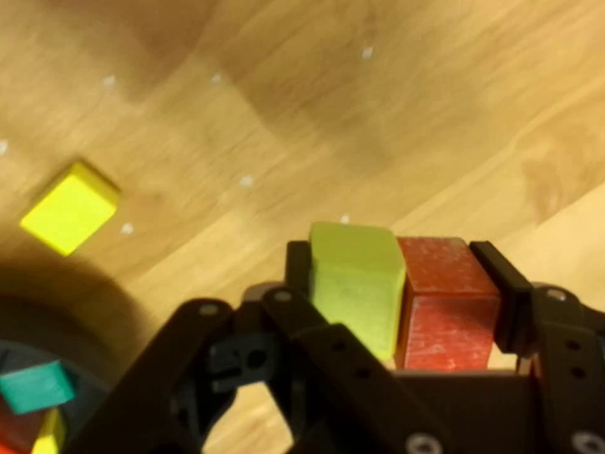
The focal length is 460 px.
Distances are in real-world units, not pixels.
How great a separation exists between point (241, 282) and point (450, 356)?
0.604 ft

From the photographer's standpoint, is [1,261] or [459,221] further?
[459,221]

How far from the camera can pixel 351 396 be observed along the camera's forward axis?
0.259 ft

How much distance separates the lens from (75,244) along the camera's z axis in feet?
0.796

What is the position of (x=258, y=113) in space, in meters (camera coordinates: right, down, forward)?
(-0.024, -0.062, 0.254)

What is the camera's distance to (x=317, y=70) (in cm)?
25.0

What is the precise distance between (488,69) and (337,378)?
247 millimetres

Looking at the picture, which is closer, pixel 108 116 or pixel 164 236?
pixel 108 116

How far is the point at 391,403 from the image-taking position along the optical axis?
0.247 feet

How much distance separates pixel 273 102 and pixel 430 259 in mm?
141

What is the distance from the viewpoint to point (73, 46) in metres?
0.219

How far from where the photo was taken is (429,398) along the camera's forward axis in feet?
0.288

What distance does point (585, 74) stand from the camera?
0.291m

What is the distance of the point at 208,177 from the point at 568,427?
0.224m

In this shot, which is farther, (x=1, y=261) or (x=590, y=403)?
(x=1, y=261)

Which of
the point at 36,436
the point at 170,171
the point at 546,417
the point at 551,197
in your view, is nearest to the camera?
the point at 546,417

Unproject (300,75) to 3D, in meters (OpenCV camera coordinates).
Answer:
(-0.001, -0.082, 0.249)

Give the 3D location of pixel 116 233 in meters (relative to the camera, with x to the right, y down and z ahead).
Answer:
(-0.107, 0.004, 0.268)

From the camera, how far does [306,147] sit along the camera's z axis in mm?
270

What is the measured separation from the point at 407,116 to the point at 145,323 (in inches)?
8.29

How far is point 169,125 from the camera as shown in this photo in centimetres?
24.6

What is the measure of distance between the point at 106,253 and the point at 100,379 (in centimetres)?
7.1

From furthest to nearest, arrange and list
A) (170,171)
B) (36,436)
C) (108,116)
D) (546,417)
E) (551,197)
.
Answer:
(551,197)
(36,436)
(170,171)
(108,116)
(546,417)
